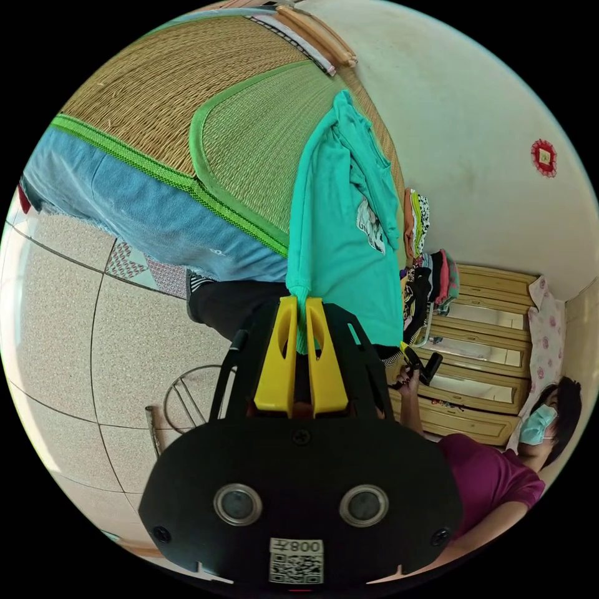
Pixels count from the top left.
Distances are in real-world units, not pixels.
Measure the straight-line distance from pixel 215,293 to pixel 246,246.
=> 278 mm.
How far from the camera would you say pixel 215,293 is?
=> 451 mm.
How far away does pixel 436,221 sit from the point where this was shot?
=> 1226 mm.
